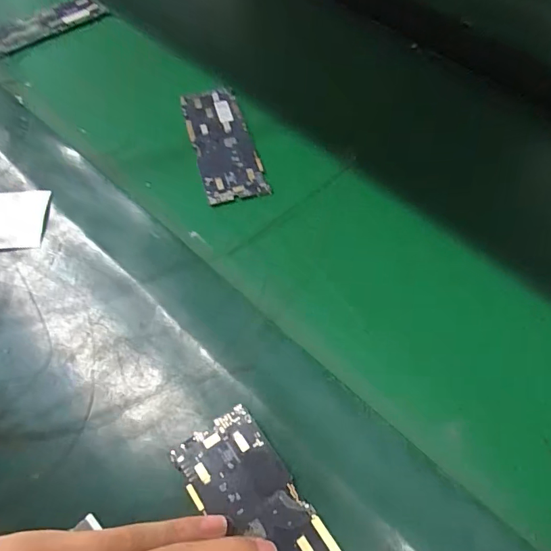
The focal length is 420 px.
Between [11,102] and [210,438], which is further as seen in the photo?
[11,102]

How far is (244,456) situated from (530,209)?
1.060 feet

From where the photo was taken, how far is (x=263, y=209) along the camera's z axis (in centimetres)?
31.7

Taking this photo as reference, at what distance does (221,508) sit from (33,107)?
1.067 ft

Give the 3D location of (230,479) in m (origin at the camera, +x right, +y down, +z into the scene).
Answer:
(-0.022, 0.102, 0.199)

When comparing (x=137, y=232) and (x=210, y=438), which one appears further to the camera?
(x=137, y=232)

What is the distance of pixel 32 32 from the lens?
1.143 ft

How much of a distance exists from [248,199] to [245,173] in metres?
0.023

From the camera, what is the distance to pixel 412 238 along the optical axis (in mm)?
296

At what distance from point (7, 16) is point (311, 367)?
0.310 metres

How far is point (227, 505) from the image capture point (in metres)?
0.192

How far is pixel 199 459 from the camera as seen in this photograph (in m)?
0.208

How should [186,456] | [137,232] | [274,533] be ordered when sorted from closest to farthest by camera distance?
[274,533] → [186,456] → [137,232]

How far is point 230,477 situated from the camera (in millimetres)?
200

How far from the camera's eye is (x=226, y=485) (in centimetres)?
19.8

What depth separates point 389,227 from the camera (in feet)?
0.987

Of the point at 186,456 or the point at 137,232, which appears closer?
the point at 186,456

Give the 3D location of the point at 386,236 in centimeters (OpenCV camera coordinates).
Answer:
(8.1, -2.5, 29.8)

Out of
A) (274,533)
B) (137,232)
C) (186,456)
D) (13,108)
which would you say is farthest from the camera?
(13,108)

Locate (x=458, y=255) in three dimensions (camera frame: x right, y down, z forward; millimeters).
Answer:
(127, -13, 280)

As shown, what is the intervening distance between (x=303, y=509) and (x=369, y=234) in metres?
0.189

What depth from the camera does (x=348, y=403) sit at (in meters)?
0.216

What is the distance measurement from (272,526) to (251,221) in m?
0.200
